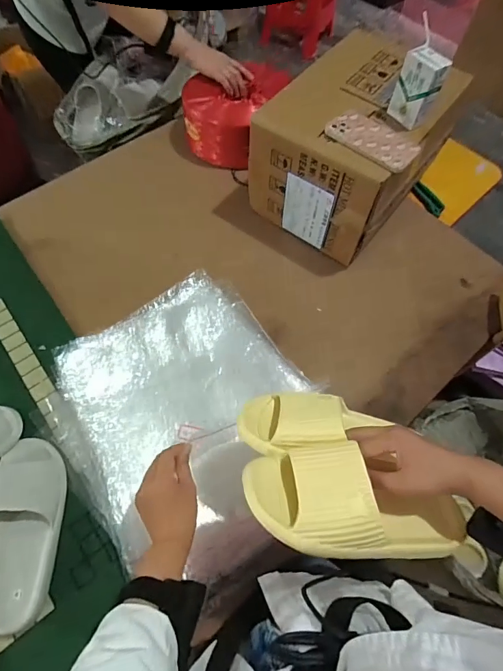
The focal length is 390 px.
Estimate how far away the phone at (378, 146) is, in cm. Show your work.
Edge pixels: (332, 119), (411, 162)
Real span across the view ≈ 16.0 cm
Apparent span = √((411 − 332)² + (162 − 119)²) = 90 px
Depth = focal length × real span ÷ apparent span = 390 × 16.0 ÷ 90 = 69.3 cm
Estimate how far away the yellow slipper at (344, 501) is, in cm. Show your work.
Edge pixels: (247, 505), (457, 505)
Real span across the view ≈ 22.4 cm
Apparent span = 457 − 247 = 210 px
Depth = focal length × real span ÷ apparent span = 390 × 22.4 ÷ 210 = 41.6 cm
